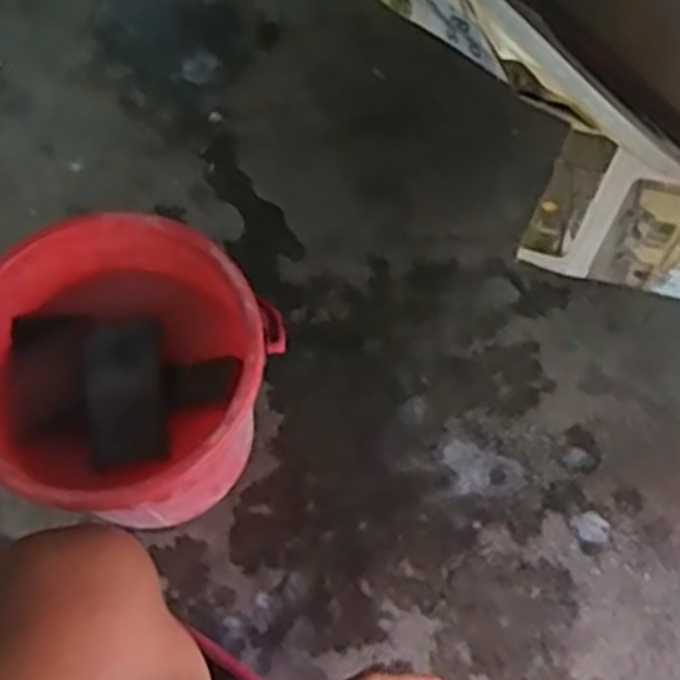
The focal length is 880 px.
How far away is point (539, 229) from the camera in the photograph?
0.49 meters

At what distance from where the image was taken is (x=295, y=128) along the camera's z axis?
1057 mm

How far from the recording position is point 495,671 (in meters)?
0.81

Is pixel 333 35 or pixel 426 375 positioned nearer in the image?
pixel 426 375

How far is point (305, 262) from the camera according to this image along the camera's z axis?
3.230ft

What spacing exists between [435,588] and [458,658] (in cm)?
6.5

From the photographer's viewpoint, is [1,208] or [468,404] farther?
[1,208]

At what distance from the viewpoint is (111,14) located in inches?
44.82

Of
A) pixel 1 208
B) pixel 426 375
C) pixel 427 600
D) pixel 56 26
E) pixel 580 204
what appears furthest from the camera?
pixel 56 26

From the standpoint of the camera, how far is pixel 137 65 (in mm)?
1109

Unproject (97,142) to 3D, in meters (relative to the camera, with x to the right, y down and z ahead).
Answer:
(-0.296, -0.241, 1.068)

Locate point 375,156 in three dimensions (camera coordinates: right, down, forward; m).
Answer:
(0.041, -0.214, 1.029)

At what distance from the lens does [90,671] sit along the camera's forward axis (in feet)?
1.67

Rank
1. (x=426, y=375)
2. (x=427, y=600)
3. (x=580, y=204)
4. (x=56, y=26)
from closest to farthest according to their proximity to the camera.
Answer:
(x=580, y=204) < (x=427, y=600) < (x=426, y=375) < (x=56, y=26)

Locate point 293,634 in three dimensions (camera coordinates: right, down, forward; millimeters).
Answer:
(-44, 276, 831)

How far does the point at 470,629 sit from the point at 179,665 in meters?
0.36

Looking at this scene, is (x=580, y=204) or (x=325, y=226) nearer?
(x=580, y=204)

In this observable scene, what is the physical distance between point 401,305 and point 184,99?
396 mm

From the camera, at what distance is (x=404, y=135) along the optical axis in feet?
3.39

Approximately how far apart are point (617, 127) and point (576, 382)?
0.59 meters

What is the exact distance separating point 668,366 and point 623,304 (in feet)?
0.27

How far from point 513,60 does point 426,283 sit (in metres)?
0.62

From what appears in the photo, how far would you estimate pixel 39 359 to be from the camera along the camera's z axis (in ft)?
2.53
